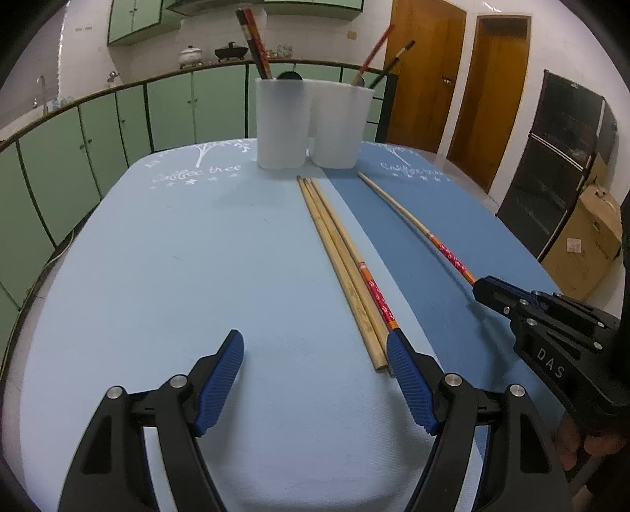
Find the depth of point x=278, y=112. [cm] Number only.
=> 23.9
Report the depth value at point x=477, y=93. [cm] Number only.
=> 167.6
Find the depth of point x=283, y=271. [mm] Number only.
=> 173
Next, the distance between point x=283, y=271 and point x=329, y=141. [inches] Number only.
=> 8.3
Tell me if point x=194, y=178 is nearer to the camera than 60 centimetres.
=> Yes
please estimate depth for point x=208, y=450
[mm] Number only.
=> 83
